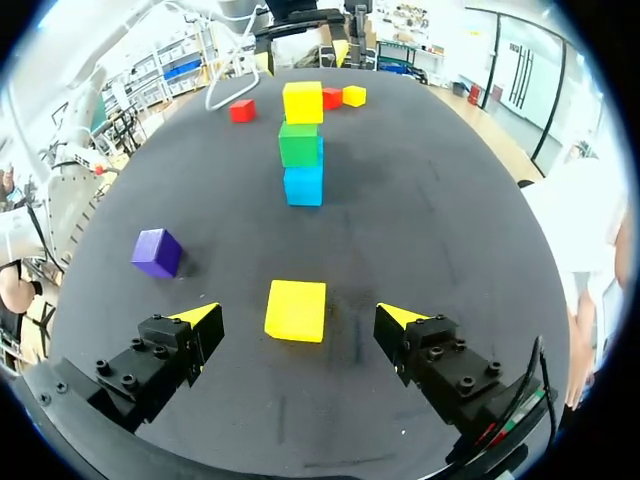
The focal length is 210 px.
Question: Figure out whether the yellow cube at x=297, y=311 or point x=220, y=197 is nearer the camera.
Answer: the yellow cube at x=297, y=311

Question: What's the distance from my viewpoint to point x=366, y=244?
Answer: approximately 6.2 in

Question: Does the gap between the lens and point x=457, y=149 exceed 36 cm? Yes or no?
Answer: no

